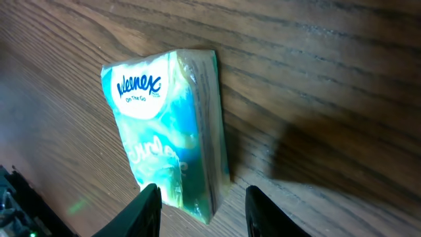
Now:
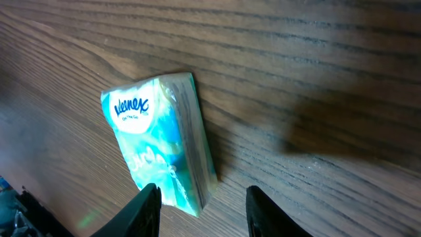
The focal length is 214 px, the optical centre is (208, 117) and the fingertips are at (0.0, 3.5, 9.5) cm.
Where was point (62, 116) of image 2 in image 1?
[56, 94]
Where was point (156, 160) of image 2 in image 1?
[164, 153]
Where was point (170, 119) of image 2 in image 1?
[186, 104]
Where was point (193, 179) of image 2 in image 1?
[207, 180]
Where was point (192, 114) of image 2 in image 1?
[211, 102]
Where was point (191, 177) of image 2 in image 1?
[205, 178]
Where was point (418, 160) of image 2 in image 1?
out of view
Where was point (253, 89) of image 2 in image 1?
[292, 76]
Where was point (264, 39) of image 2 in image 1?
[317, 10]
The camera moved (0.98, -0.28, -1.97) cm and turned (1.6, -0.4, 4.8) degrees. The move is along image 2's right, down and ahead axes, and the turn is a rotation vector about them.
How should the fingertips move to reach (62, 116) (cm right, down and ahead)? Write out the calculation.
Match in image 1: (56, 94)
Lens distortion: small
Corrected for the turn = (56, 94) rotated by (-1.6, 0.4, -4.8) degrees = (57, 113)
Disparity in x = 57 − 62 = -5 px, too small to triangulate
Estimated depth ≈ 21.8 cm
Right of the camera ≈ -15.1 cm
Down from the camera ≈ -0.2 cm
Offset = (right, down, depth) − fingertips = (-15.1, -0.2, 21.8) − (0.0, 3.5, 9.5) = (-15.1, -3.7, 12.3) cm
Would the fingertips close on that exact spot? no
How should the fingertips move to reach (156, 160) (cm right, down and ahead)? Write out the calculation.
Match in image 1: (164, 153)
Lens distortion: small
Corrected for the turn = (164, 153) rotated by (-1.6, 0.4, -4.8) degrees = (169, 163)
Disparity in x = 169 − 156 = 13 px
Pixels from centre = 169 − 208 = -39 px
Depth = (focal length × move right − pixels from centre × move ahead) / disparity = (214 × 0.98 − (-39) × (-1.97)) / 13 = (209.72 − 76.83) / 13 = 132.89 / 13 = 10.2 cm
Right of the camera = (x − centre x) × depth / focal length = (156 − 208) × 10.2 / 214 = -2.5 cm
Down from the camera = (y − centre y) × depth / focal length = (160 − 117) × 10.2 / 214 = 2.0 cm
Offset = (right, down, depth) − fingertips = (-2.5, 2.0, 10.2) − (0.0, 3.5, 9.5) = (-2.5, -1.5, 0.7) cm
Would the fingertips close on that exact spot? maybe
